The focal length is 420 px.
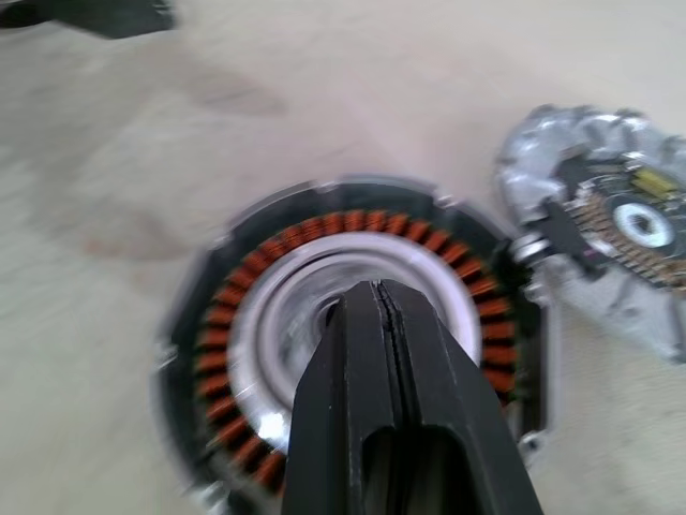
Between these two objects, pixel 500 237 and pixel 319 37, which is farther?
pixel 319 37

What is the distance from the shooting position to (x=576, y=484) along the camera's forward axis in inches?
4.07

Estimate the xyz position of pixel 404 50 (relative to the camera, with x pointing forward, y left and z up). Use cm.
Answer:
(20.0, -3.1, 9.7)

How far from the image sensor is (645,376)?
115 mm

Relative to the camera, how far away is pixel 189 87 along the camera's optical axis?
0.202 meters

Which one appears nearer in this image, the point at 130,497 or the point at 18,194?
the point at 130,497

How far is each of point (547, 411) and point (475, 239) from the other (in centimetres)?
4.5

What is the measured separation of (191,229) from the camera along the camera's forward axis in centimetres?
16.1

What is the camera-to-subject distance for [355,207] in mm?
126

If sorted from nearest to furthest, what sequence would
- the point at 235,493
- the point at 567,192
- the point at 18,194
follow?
the point at 235,493 < the point at 567,192 < the point at 18,194

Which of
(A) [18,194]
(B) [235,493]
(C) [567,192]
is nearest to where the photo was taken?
(B) [235,493]

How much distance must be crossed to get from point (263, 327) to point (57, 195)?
0.130m

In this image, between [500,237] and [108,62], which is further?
[108,62]

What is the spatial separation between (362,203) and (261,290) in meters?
0.039

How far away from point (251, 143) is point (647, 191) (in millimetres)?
144

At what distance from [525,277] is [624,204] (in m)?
0.051

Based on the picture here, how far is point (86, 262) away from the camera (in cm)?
16.0

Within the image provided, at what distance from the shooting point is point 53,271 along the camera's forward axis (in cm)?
16.0

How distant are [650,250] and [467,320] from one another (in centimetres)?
5.8

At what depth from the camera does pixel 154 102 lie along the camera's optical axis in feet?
0.653

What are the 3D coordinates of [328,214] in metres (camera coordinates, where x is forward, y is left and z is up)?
(0.125, 0.003, 0.013)

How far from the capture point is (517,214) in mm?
109

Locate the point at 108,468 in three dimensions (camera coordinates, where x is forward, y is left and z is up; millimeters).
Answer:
(119, 64, -59)
